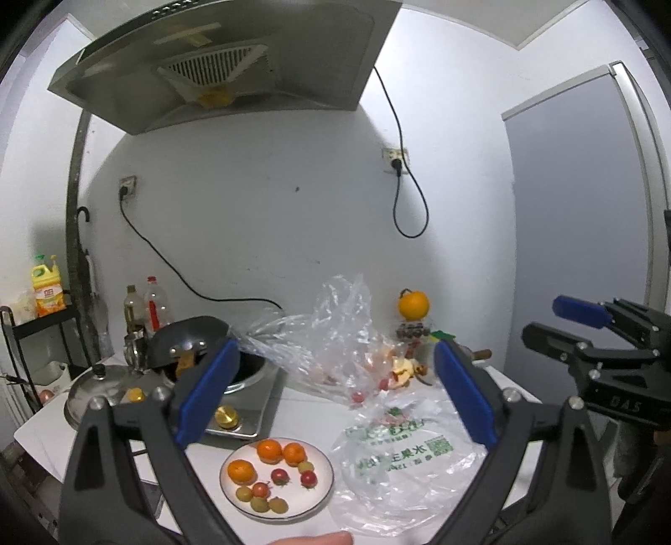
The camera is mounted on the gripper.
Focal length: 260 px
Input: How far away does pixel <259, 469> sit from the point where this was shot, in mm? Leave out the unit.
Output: 321
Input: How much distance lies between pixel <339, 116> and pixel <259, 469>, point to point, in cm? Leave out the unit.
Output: 99.1
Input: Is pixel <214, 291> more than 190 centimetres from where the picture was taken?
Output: no
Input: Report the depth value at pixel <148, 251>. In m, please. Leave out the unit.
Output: 0.755
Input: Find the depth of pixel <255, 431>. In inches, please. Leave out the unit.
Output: 14.0
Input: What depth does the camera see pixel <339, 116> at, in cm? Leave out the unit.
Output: 77.7
